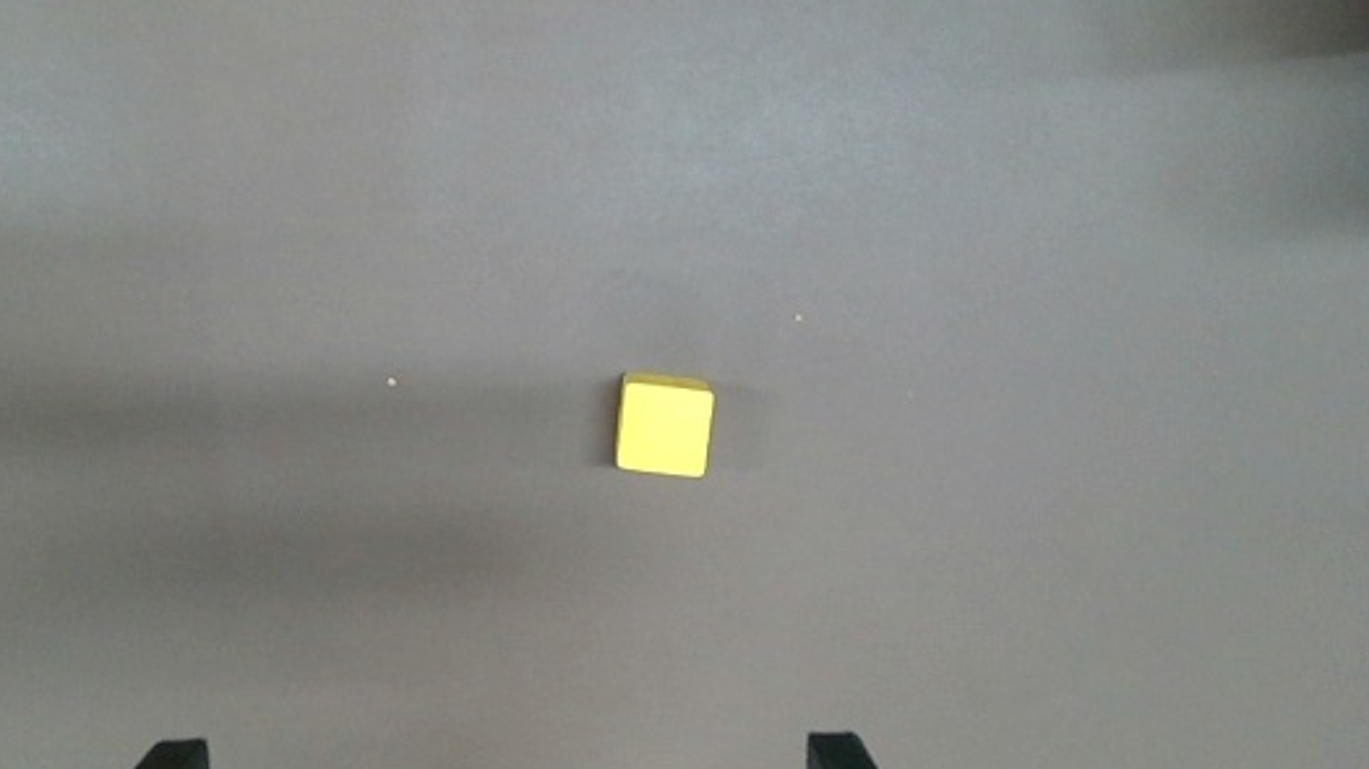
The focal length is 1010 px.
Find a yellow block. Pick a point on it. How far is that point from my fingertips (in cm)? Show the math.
Where the fingertips would meet: at (510, 754), depth ≈ 16.4 cm
Yellow block: at (666, 410), depth ≈ 56.5 cm
Ahead = object depth - fingertip depth = 56.5 - 16.4 = 40.1 cm
Right of the fingertips ≈ 6.0 cm
Down from the fingertips ≈ -4.7 cm
Straight-line distance = √(ahead² + right² + down²) = √(40.1² + 6.0² + (-4.7)²) = 40.8 cm
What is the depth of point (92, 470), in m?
0.631
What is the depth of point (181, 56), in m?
0.588
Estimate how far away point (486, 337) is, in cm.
60.9
